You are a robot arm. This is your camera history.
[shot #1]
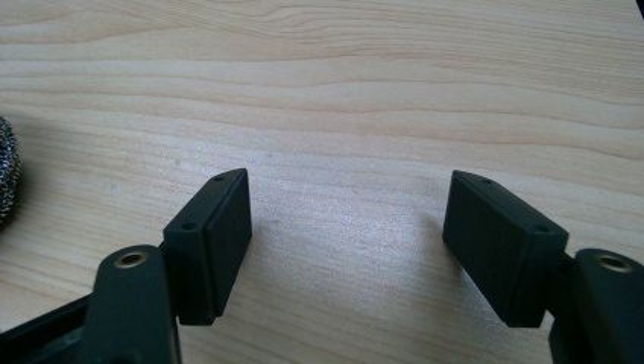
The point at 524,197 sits 11 cm from the camera.
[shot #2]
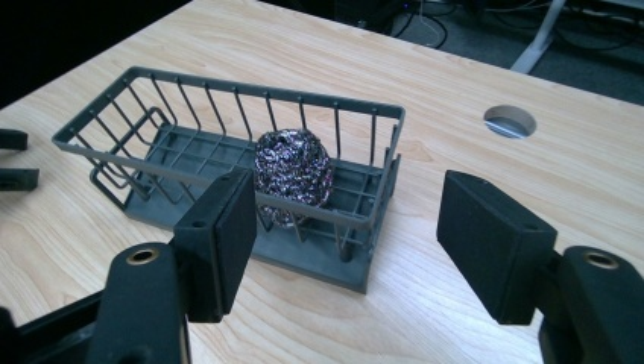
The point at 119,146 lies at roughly 28 cm from the camera.
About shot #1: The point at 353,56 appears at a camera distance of 14 cm.
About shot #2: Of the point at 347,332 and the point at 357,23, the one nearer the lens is the point at 347,332.
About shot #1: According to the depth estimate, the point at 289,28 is 15 cm from the camera.
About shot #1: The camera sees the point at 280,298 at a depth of 9 cm.
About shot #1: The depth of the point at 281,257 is 10 cm.
